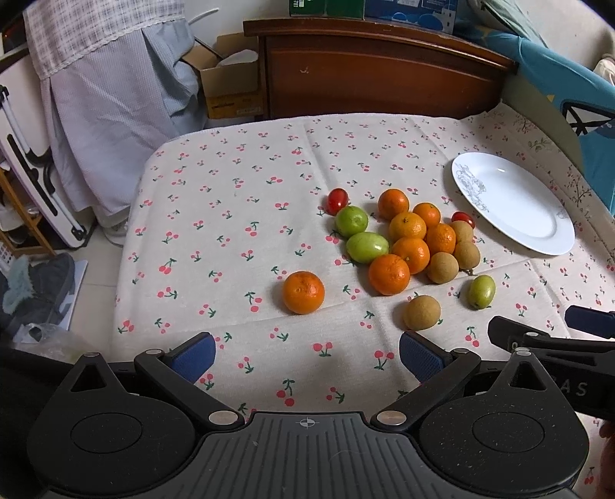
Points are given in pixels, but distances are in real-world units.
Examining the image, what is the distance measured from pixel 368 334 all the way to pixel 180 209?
22.6 cm

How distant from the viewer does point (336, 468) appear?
4.5 centimetres

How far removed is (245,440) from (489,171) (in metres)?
0.442

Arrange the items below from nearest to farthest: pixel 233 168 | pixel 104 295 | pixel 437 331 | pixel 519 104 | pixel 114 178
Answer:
pixel 437 331, pixel 233 168, pixel 519 104, pixel 114 178, pixel 104 295

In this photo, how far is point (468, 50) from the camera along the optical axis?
12.92 inches

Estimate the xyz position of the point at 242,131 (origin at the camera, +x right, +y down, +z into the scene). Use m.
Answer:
(-0.096, -0.193, 0.376)

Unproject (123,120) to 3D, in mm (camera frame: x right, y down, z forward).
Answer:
(-375, -293, 439)

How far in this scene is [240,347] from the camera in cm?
19.6

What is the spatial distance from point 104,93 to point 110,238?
0.427 m

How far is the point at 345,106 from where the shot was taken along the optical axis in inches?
17.75

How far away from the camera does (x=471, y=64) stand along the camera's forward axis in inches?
14.11

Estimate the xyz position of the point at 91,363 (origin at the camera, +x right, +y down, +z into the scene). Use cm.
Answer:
(-7.4, 3.3, 7.3)

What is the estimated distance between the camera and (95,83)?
35.1 cm

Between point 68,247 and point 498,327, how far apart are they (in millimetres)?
1003

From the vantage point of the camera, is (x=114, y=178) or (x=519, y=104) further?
(x=114, y=178)

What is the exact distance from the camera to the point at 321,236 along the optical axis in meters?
0.258

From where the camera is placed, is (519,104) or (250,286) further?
(519,104)

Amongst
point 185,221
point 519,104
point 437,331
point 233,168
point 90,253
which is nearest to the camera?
point 437,331

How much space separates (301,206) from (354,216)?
0.065 metres

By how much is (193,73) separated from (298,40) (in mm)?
272

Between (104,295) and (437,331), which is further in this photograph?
(104,295)

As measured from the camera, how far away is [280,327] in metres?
0.206

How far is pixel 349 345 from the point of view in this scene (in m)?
0.199
